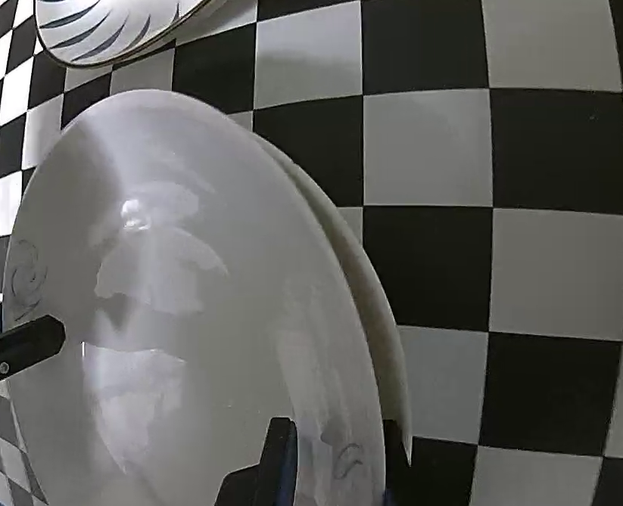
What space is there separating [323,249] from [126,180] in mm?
101

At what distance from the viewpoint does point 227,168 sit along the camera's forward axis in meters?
0.137

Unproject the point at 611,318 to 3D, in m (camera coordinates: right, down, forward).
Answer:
(0.091, 0.017, 0.121)

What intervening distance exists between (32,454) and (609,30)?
300 mm

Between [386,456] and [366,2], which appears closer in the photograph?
[386,456]

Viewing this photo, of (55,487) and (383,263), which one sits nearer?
(383,263)

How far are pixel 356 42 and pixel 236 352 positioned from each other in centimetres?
11.8

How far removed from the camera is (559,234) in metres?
0.128

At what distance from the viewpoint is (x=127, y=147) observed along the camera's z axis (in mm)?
158

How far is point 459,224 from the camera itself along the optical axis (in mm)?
142

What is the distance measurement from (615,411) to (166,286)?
16.9cm

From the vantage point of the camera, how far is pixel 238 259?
0.155 m

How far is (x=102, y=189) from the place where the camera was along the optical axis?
0.178 meters

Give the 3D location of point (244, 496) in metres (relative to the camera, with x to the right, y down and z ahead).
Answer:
(-0.015, 0.051, 0.088)

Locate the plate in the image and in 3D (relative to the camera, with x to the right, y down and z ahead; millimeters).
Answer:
[182, 330], at (-51, 30, 176)

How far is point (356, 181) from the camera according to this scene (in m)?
0.157

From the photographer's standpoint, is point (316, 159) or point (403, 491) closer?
point (403, 491)

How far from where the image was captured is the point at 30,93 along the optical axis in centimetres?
24.9
